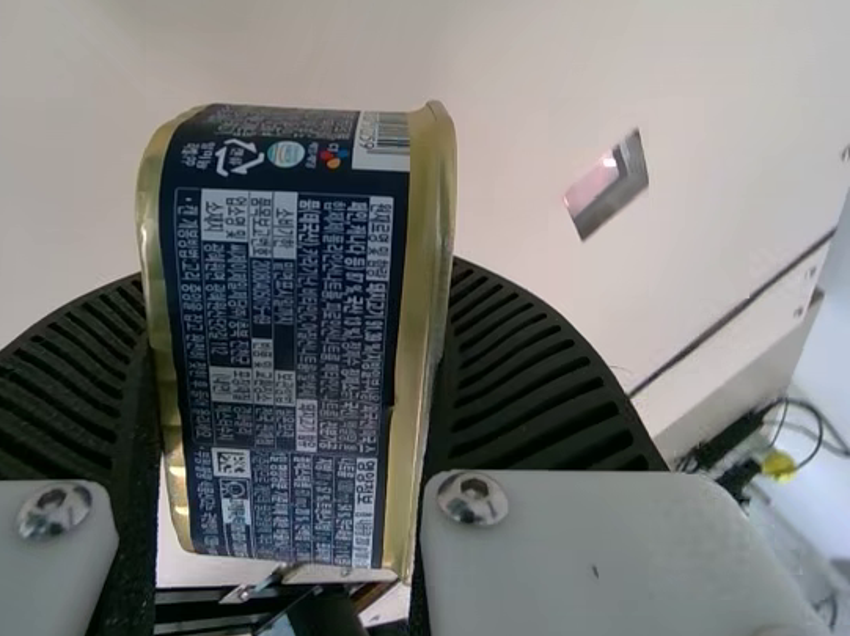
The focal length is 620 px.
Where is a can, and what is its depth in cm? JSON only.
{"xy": [296, 226], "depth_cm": 9.3}
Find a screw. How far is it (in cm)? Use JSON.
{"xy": [55, 509], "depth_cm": 6.6}
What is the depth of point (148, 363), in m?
0.102
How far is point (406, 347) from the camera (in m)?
0.099
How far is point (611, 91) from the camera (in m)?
0.283
